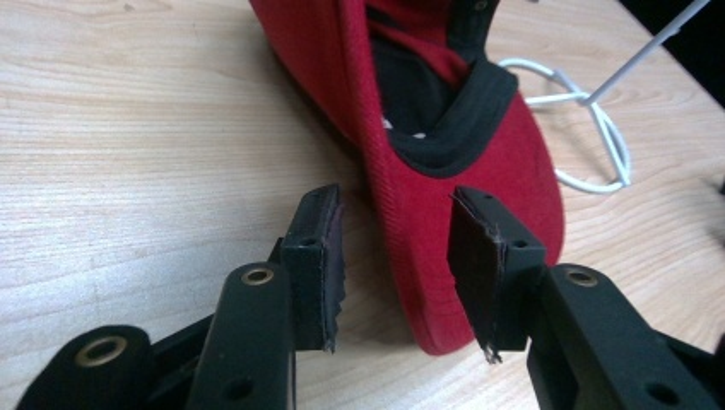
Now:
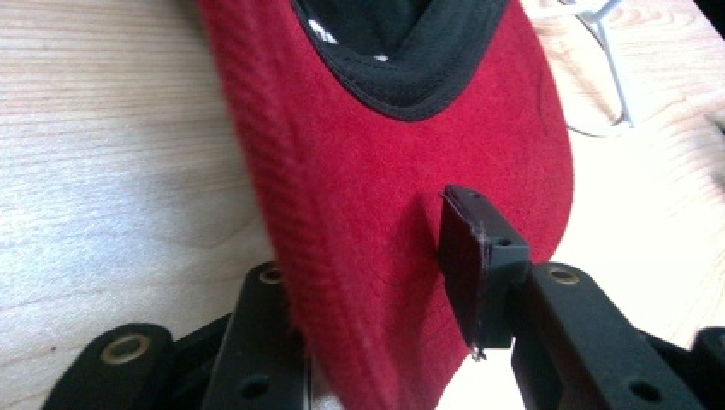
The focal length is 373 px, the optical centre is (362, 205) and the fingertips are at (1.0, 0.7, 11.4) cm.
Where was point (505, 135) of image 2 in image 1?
[509, 190]
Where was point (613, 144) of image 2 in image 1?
[607, 199]
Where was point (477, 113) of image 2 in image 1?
[489, 174]
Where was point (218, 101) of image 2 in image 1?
[317, 163]
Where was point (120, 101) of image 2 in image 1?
[261, 162]
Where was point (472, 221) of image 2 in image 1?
[486, 222]
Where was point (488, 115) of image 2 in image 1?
[496, 175]
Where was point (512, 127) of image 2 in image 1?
[515, 184]
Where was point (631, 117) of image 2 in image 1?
[624, 178]
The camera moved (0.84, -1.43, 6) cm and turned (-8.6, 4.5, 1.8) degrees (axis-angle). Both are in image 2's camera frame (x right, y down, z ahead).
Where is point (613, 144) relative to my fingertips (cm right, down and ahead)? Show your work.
In image 1: (607, 199)
Lens distortion: small
With the camera's turn undone = (607, 199) rotated by (8.6, -4.5, -1.8) degrees = (569, 137)
Parallax in x = 569 - 613 = -44 px
Pixels from centre = 569 - 362 = 207 px
Depth = (focal length * move right - pixels from centre * move ahead) / parallax = (373 * 0.84 - 207 * 6) / (-44) = (313.32 - 1242) / (-44) = -928.68 / (-44) = 21.1 cm
Right of the camera = (x - centre x) * depth / focal length = (613 - 362) * 21.1 / 373 = 14.2 cm
Down from the camera = (y - centre y) * depth / focal length = (144 - 205) * 21.1 / 373 = -3.5 cm
From the fingertips = (right, down, depth) - fingertips = (14.2, -3.5, 21.1) - (1.0, 0.7, 11.4) = (13.2, -4.2, 9.7) cm
Would closing now pinch that exact spot? no
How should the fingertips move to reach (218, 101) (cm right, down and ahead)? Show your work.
In image 1: (317, 163)
Lens distortion: small
With the camera's turn undone = (317, 163) rotated by (8.6, -4.5, -1.8) degrees = (283, 106)
Parallax in x = 283 - 218 = 65 px
Pixels from centre = 283 - 362 = -79 px
Depth = (focal length * move right - pixels from centre * move ahead) / parallax = (373 * 0.84 - (-79) * 6) / 65 = (313.32 - (-474)) / 65 = 787.32 / 65 = 12.1 cm
Right of the camera = (x - centre x) * depth / focal length = (218 - 362) * 12.1 / 373 = -4.7 cm
Down from the camera = (y - centre y) * depth / focal length = (101 - 205) * 12.1 / 373 = -3.4 cm
From the fingertips = (right, down, depth) - fingertips = (-4.7, -3.4, 12.1) - (1.0, 0.7, 11.4) = (-5.7, -4.1, 0.7) cm
Would closing now pinch that exact spot? no
